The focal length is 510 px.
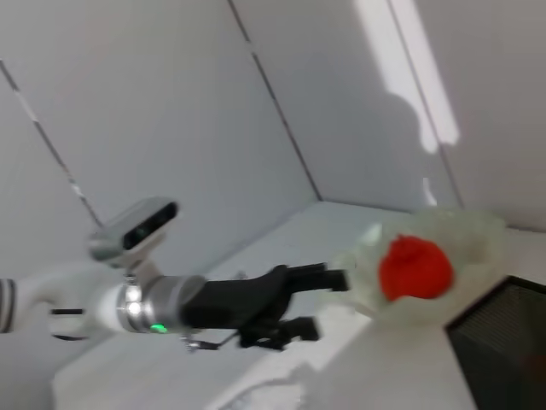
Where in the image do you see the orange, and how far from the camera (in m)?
(415, 267), 0.600 m

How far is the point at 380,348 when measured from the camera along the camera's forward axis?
0.58 m

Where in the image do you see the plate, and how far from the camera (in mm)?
(465, 229), 660 mm

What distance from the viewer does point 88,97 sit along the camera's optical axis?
87.9 centimetres

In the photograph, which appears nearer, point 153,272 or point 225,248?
point 153,272

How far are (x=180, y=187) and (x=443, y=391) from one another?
0.62m

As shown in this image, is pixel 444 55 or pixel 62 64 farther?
pixel 62 64

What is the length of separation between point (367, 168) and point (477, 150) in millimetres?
250

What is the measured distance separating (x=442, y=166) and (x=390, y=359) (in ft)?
0.96

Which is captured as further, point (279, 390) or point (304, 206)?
point (304, 206)

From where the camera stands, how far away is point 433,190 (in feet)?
2.49

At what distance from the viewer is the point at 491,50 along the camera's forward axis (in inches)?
21.52

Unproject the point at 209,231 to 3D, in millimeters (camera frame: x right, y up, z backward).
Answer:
(-134, -50, -1001)

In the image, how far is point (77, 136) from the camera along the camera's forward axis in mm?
880

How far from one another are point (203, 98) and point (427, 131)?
438 millimetres

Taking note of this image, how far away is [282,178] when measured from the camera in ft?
3.44

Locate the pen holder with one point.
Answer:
[503,334]

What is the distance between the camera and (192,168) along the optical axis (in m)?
0.97

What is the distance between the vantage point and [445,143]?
68.5 centimetres

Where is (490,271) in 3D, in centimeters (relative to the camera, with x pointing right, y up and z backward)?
(22.3, -6.8, -54.9)
